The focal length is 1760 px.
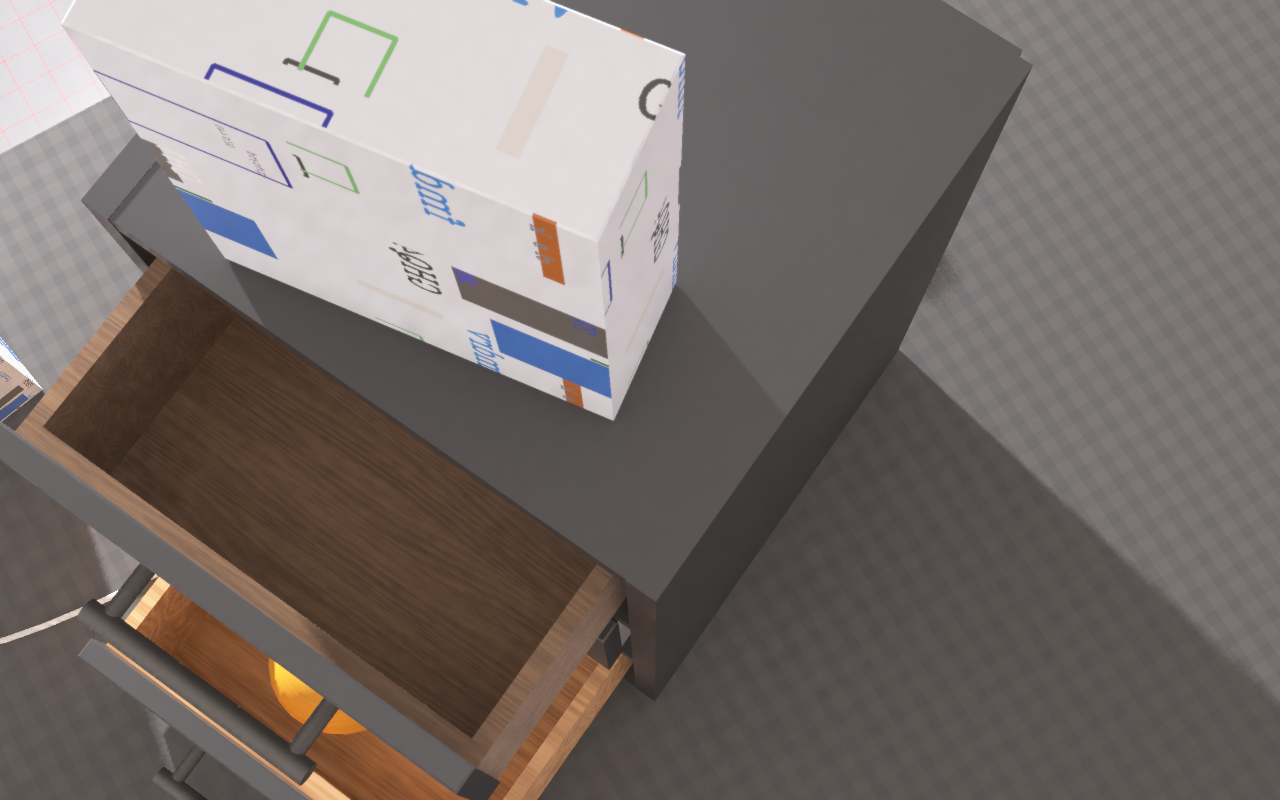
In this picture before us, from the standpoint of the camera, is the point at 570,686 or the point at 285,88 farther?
the point at 570,686

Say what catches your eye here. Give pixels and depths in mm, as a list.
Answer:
- box (423, 164): 490 mm

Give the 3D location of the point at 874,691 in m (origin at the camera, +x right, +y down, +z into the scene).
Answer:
(0.141, 0.176, 1.059)

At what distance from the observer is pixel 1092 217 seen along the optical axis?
3.725 ft

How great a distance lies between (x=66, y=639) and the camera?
1.070m

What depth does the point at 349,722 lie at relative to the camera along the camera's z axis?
984 millimetres

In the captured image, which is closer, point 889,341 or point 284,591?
point 284,591

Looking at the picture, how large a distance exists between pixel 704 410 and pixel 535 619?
0.162 meters

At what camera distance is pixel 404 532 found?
799 millimetres

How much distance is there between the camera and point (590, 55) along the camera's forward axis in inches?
19.59

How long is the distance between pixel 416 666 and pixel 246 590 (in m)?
0.110

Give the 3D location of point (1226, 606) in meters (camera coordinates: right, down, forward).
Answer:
(0.357, 0.126, 1.070)

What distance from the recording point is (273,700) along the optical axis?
41.06 inches

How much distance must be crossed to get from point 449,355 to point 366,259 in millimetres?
88

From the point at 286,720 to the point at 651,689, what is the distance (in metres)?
0.221

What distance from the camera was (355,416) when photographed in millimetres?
813

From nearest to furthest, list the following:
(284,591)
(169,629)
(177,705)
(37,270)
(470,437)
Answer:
(470,437), (284,591), (177,705), (169,629), (37,270)

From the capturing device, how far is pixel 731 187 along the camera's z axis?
2.304 feet
